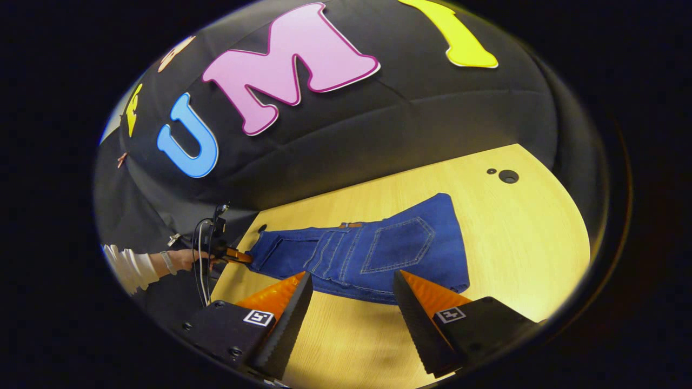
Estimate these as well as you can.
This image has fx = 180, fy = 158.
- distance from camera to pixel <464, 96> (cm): 26.6
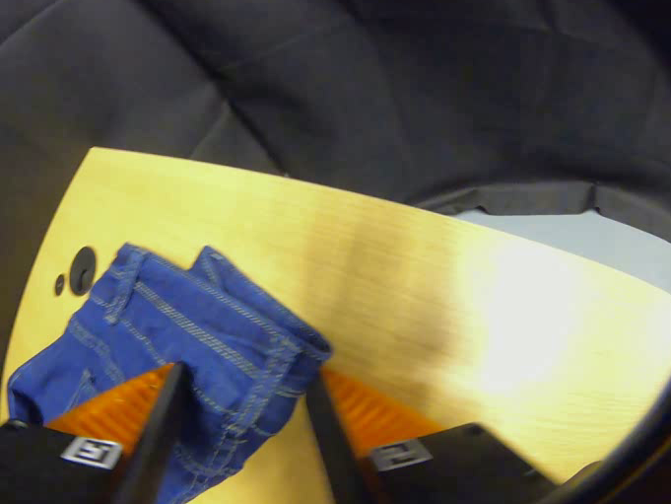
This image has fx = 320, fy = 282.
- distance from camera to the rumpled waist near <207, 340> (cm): 13.9
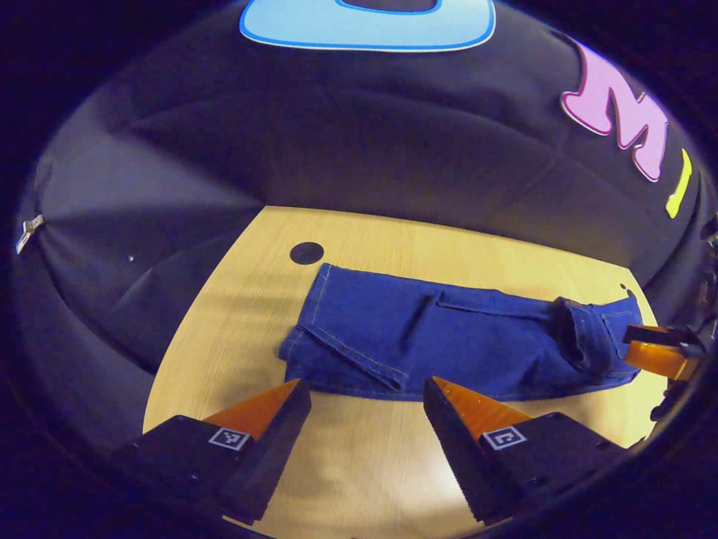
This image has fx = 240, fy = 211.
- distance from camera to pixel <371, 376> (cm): 22.1
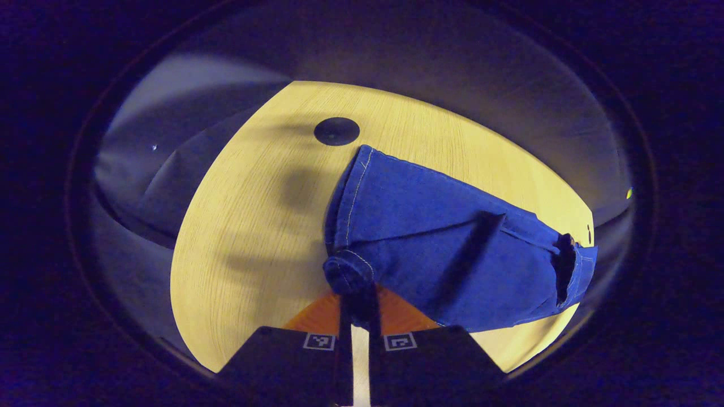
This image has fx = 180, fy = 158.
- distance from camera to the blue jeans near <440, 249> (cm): 16.4
